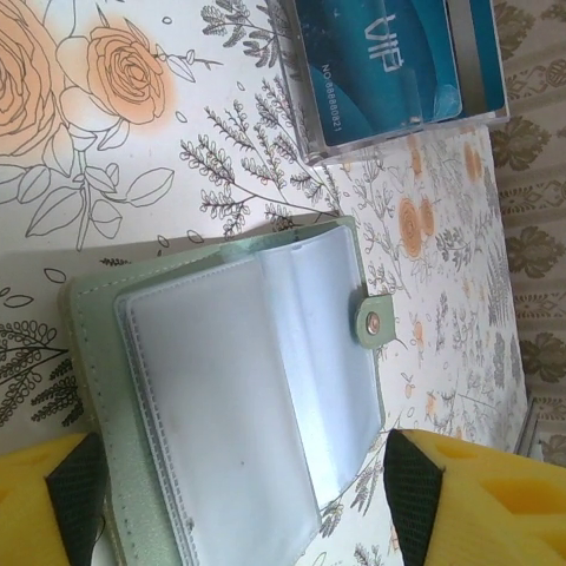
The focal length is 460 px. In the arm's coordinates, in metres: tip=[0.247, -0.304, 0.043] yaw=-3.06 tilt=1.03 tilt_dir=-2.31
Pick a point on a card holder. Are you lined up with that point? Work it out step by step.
Card holder: at (251, 370)
Where the gripper would land if lowered straight down: (168, 441)
Error right in the picture ≈ 0.030 m
Error up in the picture ≈ 0.017 m
Picture right, in the arm's axes = (cos(yaw), sin(yaw)) = (cos(-3.06), sin(-3.06)) = (-0.997, -0.082)
Picture up, in the arm's axes = (-sin(yaw), cos(yaw)) = (0.082, -0.997)
Move = error right × picture right + error up × picture up = 0.030 × (-0.997, -0.082) + 0.017 × (0.082, -0.997) = (-0.029, -0.019) m
Target = tip + move = (0.247, -0.304) + (-0.029, -0.019) = (0.218, -0.323) m
Distance to move = √((-0.029)² + (-0.019)²) = 0.035 m
Lined up (within 0.02 m)? 0.035 ≥ 0.02, so no
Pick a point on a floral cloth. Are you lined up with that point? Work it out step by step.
Floral cloth: at (45, 142)
Where the gripper would land if lowered straight down: (168, 441)
Error right in the picture ≈ -0.030 m
Error up in the picture ≈ 0.069 m
Picture right, in the arm's axes = (cos(yaw), sin(yaw)) = (cos(-3.06), sin(-3.06)) = (-0.997, -0.082)
Picture up, in the arm's axes = (-sin(yaw), cos(yaw)) = (0.082, -0.997)
Move = error right × picture right + error up × picture up = -0.030 × (-0.997, -0.082) + 0.069 × (0.082, -0.997) = (0.036, -0.066) m
Target = tip + move = (0.247, -0.304) + (0.036, -0.066) = (0.283, -0.370) m
Distance to move = √(0.036² + (-0.066)²) = 0.075 m
Lined up (within 0.02 m)? 0.075 ≥ 0.02, so no
